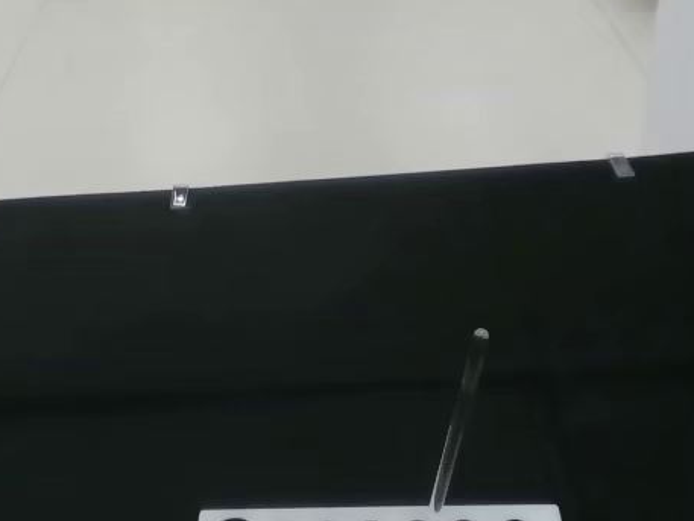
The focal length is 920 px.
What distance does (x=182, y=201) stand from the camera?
3.390 ft

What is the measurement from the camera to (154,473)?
0.725 m

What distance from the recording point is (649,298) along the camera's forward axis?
34.18 inches

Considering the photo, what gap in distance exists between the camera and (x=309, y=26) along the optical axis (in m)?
3.082

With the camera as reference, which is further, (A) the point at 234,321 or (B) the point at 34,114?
(B) the point at 34,114

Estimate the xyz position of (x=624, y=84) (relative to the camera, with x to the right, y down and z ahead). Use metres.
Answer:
(0.784, -0.498, 2.671)

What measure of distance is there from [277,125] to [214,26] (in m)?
0.716

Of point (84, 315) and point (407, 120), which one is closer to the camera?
point (84, 315)

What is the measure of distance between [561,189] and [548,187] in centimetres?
1.3

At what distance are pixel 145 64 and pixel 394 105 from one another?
835 millimetres

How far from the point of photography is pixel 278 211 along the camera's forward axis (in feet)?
3.308

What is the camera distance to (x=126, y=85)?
2.813 metres

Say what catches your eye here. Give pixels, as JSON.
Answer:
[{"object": "rod", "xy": [454, 421]}]

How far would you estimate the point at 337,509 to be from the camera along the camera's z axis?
1.928ft

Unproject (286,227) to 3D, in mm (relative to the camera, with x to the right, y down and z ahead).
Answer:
(-65, -36, 987)

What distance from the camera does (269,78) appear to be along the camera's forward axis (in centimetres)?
281.2

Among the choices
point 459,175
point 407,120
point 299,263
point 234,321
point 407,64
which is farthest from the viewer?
point 407,64

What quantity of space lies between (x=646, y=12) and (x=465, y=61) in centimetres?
66.7
